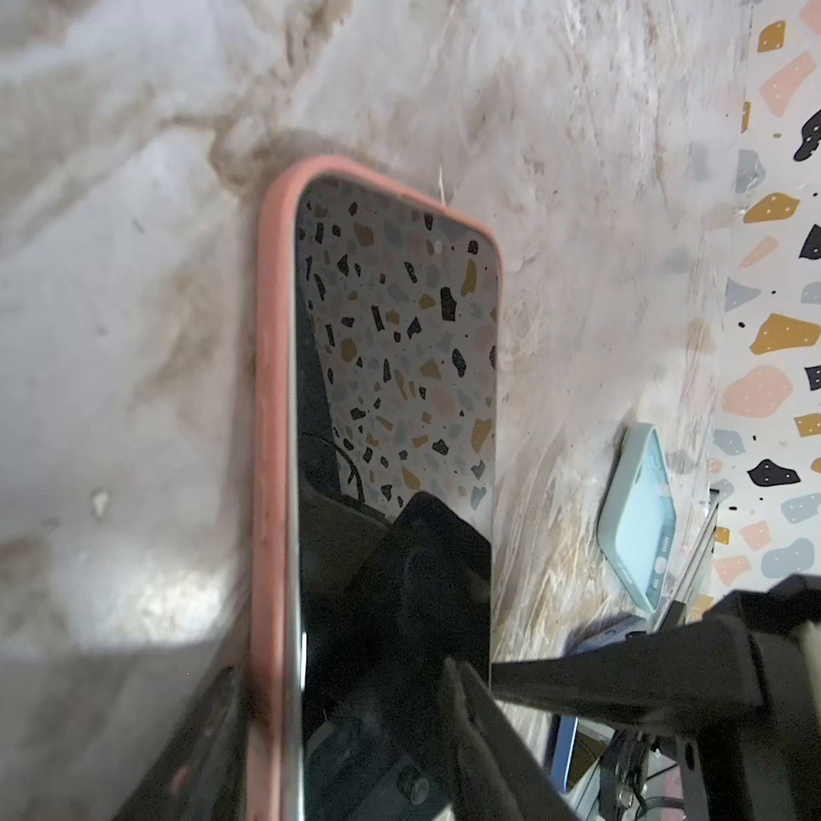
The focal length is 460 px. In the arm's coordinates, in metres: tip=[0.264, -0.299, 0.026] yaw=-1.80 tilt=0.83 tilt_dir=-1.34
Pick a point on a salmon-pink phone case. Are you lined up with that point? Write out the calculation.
Salmon-pink phone case: at (274, 785)
Going straight down, the gripper lands at: (330, 691)
Gap right in the image ≈ -0.014 m
Gap up in the image ≈ -0.012 m
Image right, in the arm's axes = (cos(yaw), sin(yaw)) = (cos(-1.80), sin(-1.80)) = (-0.227, -0.974)
Image up, in the arm's axes = (-sin(yaw), cos(yaw)) = (0.974, -0.227)
Move = gap right * image right + gap up * image up = -0.014 * (-0.227, -0.974) + (-0.012) * (0.974, -0.227) = (-0.009, 0.016) m
New position = tip + move = (0.264, -0.299) + (-0.009, 0.016) = (0.255, -0.283) m
Distance to move = sqrt((-0.009)^2 + 0.016^2) = 0.018 m
Lined up (within 0.02 m)? 0.018 < 0.02, so yes
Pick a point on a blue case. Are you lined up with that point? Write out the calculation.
Blue case: at (648, 494)
Going straight down, the gripper lands at: (330, 691)
Gap right in the image ≈ 0.296 m
Gap up in the image ≈ -0.017 m (measured in the arm's xy plane; from this camera angle, the point appears above the landing spot)
Image right, in the arm's axes = (cos(yaw), sin(yaw)) = (cos(-1.80), sin(-1.80)) = (-0.227, -0.974)
Image up, in the arm's axes = (-sin(yaw), cos(yaw)) = (0.974, -0.227)
Move = gap right * image right + gap up * image up = 0.296 * (-0.227, -0.974) + (-0.017) * (0.974, -0.227) = (-0.084, -0.284) m
New position = tip + move = (0.264, -0.299) + (-0.084, -0.284) = (0.180, -0.583) m
Distance to move = sqrt((-0.084)^2 + (-0.284)^2) = 0.296 m
Lined up (within 0.02 m)? 0.296 >= 0.02, so no
